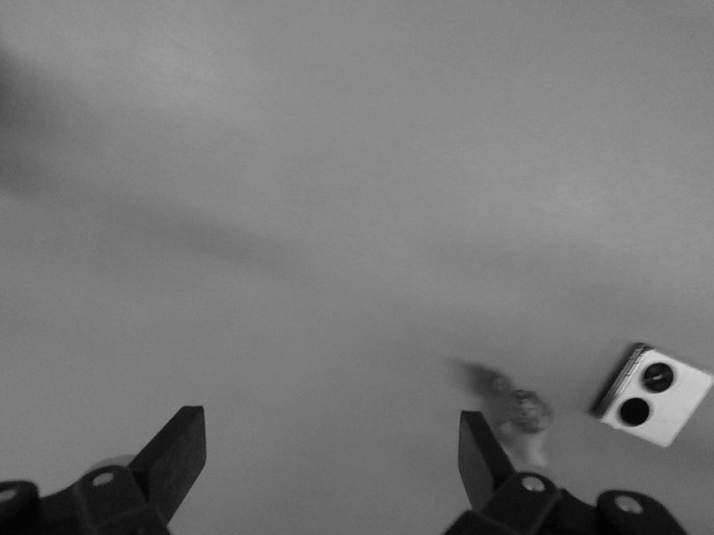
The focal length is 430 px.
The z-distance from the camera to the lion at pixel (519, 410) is 37.7 centimetres.
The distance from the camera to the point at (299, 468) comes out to 45.4 centimetres.
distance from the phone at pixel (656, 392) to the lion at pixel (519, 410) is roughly 14.4 centimetres
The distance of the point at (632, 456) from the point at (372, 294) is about 31.4 centimetres.
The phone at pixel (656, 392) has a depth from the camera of 40.5 centimetres.
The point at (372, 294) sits 40.8 centimetres from the camera.
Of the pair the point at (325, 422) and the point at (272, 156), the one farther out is the point at (325, 422).
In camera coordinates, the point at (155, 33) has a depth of 36.3 centimetres.
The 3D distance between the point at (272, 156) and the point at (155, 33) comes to 14.0 centimetres.
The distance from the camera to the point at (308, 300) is 41.1 centimetres.
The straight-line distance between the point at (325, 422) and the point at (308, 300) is 13.1 centimetres.
